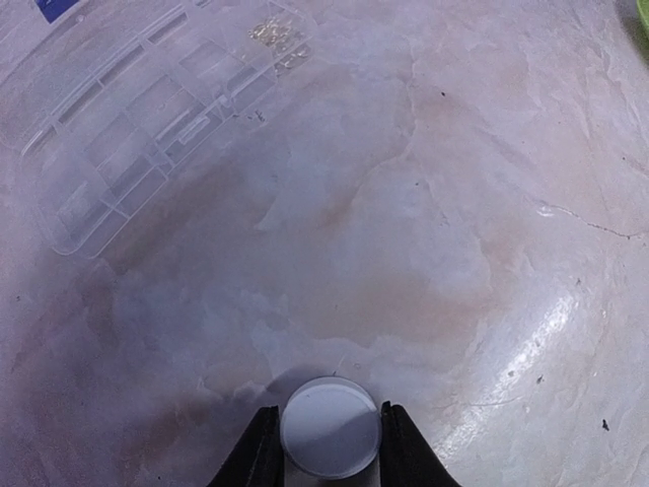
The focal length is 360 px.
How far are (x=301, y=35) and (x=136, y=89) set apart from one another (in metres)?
0.076

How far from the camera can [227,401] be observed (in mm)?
102

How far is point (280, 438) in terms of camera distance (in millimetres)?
92

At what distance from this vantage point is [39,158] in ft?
0.412

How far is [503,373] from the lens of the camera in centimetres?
10.2

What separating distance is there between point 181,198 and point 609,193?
0.172 meters

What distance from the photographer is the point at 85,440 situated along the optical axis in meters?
0.097

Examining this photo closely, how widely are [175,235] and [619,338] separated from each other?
0.559 feet

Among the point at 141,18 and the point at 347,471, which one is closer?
the point at 347,471

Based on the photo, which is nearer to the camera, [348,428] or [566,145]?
[348,428]

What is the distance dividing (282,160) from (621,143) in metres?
0.157

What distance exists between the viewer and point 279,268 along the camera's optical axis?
0.112m

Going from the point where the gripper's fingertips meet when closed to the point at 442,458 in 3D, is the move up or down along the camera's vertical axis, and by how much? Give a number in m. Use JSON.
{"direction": "down", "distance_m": 0.017}

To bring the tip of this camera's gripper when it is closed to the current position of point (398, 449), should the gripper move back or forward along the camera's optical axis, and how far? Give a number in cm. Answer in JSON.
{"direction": "back", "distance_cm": 2.3}

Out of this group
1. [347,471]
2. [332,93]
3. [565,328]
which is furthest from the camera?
[332,93]

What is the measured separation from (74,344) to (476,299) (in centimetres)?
14.2

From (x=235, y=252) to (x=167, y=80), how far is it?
3.32 inches

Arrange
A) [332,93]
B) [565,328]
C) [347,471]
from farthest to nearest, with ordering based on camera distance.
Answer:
[332,93]
[565,328]
[347,471]

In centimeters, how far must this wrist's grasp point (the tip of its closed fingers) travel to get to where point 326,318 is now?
3.1

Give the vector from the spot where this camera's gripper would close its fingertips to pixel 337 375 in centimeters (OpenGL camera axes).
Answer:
(0.2, 1.1, -1.0)

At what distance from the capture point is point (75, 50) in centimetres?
14.3

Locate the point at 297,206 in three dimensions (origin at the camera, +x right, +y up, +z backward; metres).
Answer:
(-0.009, 0.012, -0.117)

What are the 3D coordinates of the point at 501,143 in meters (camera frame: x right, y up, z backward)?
(0.068, 0.039, -0.123)

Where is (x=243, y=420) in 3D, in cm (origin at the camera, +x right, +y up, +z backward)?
(-2.5, -5.5, -10.0)

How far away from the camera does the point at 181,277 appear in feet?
0.366

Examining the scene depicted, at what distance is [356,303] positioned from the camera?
0.109 m
